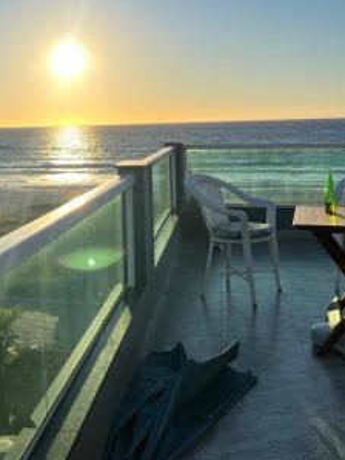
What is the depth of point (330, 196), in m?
4.43
